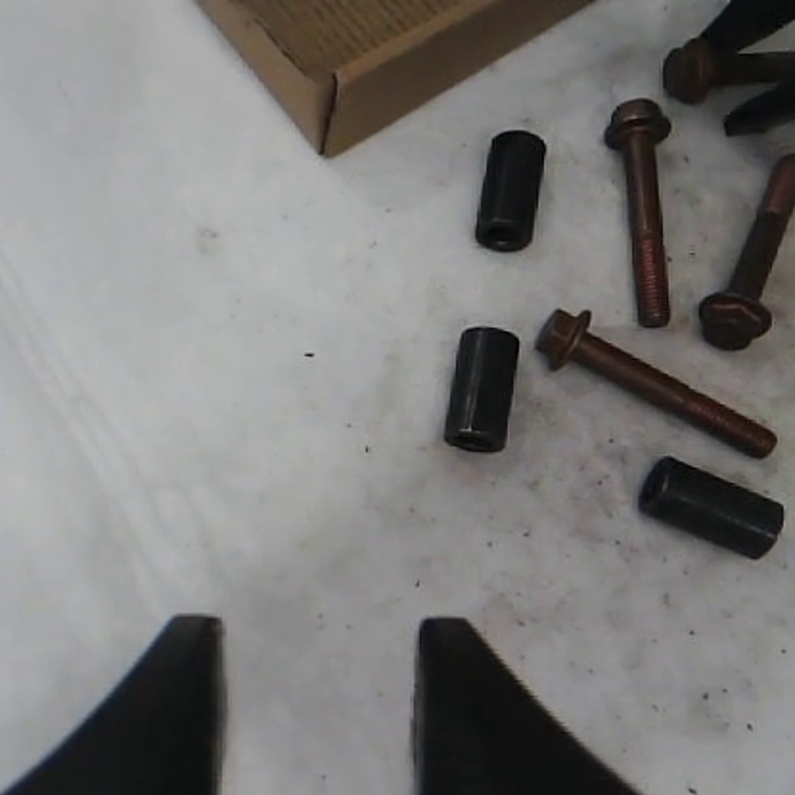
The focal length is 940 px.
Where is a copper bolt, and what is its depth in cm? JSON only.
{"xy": [638, 125], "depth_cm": 30.1}
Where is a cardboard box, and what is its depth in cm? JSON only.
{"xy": [349, 66], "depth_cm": 28.2}
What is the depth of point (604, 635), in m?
0.258
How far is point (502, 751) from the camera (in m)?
0.084
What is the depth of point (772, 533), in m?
0.255
